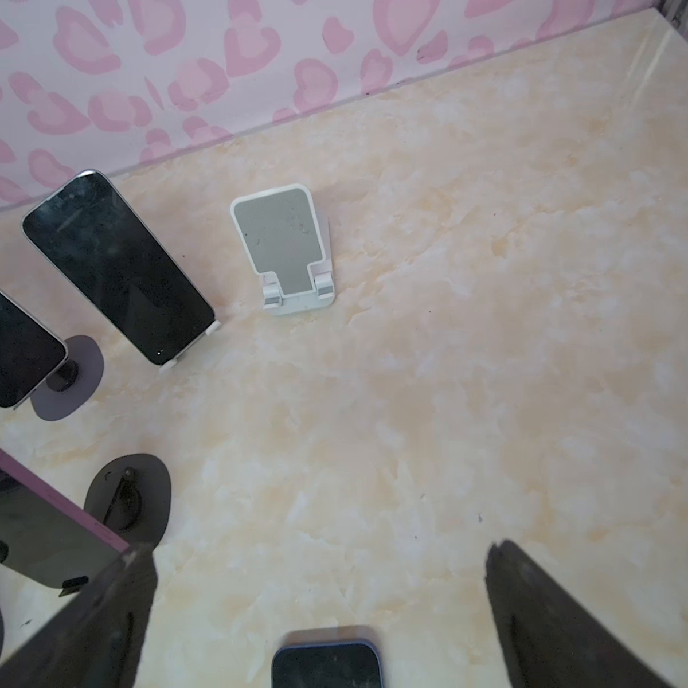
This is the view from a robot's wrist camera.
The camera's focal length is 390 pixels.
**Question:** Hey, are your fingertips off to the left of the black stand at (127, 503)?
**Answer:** No

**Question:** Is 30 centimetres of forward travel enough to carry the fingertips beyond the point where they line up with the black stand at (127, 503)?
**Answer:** Yes

